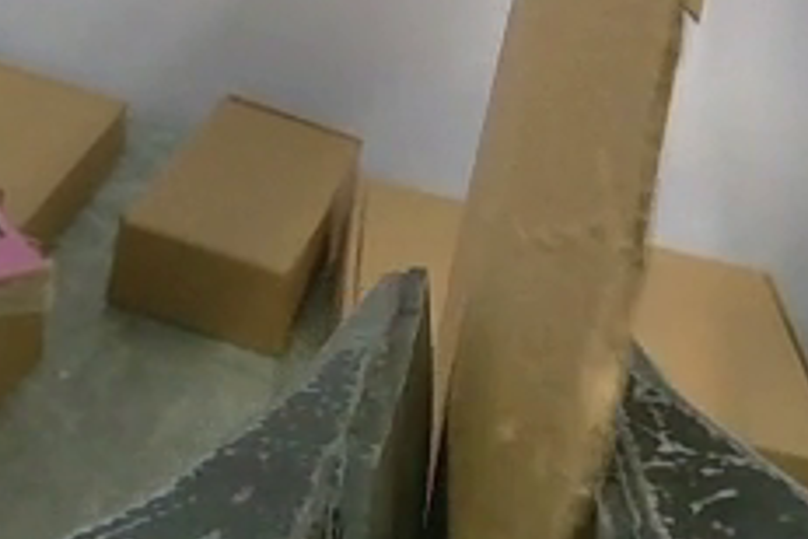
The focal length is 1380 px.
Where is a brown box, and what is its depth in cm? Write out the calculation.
Pixel: (229, 243)
Endpoints: (150, 192), (326, 251)
Span in pixels = √((326 − 150)² + (251 − 192)²) = 186 px
True span ≈ 9.8 cm
Distance = focal length × true span ÷ span in pixels = 1380 × 9.8 ÷ 186 = 72.7 cm
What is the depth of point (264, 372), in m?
0.707
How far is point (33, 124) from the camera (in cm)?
79.2
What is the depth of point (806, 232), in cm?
89.6
